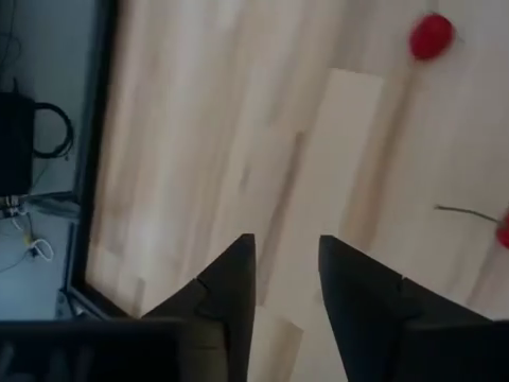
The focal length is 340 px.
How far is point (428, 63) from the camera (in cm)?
22.3
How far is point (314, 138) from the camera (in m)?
0.267
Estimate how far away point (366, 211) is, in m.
0.251
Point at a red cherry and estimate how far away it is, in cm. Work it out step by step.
Pixel: (431, 37)
Edge pixels: (417, 25), (443, 51)
Apparent size = √((443 − 417)² + (51 − 25)²) = 37 px
True size ≈ 2.3 cm
Distance from the camera = focal length × true size ÷ apparent size = 340 × 2.3 ÷ 37 = 21.1 cm
